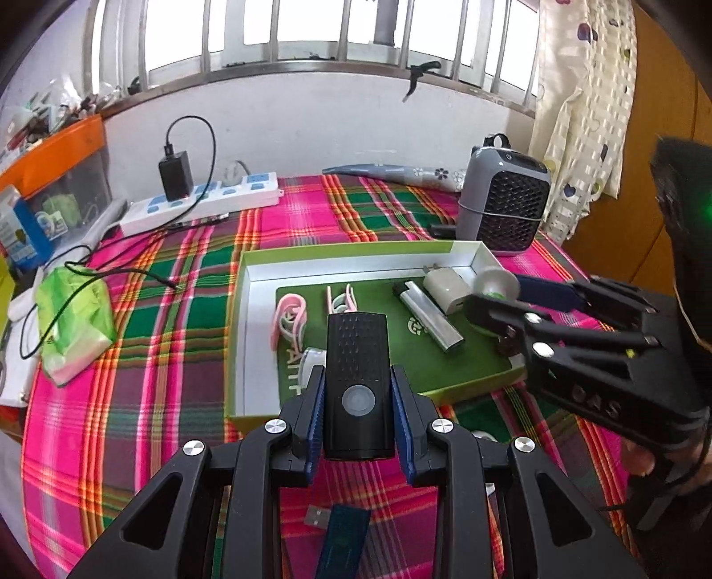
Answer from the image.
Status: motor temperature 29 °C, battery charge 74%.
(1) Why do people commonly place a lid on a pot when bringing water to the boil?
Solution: A lid traps heat and steam, so the water boils sooner and less energy is used.
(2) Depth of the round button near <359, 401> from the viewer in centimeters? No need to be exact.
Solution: 10
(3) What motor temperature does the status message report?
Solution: It reports 29 °C.
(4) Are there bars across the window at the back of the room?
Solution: Yes, there are.
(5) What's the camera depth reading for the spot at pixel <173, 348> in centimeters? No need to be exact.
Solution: 19
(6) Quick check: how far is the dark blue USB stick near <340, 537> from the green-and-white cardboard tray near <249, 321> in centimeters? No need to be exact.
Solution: 17
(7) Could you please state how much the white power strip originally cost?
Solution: The photo does not show what the power strip cost, so I cannot tell.
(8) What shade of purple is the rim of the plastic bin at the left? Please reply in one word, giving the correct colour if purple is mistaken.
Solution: Orange.
